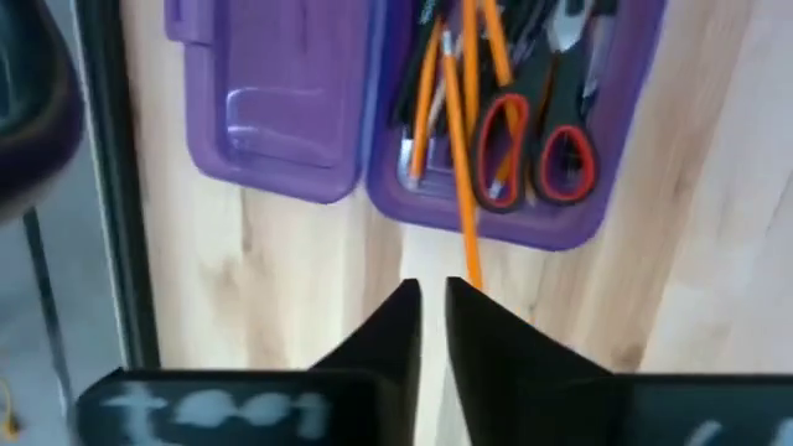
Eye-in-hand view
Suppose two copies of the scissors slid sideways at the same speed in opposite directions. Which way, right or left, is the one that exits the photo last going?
left
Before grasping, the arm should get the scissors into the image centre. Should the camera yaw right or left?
right
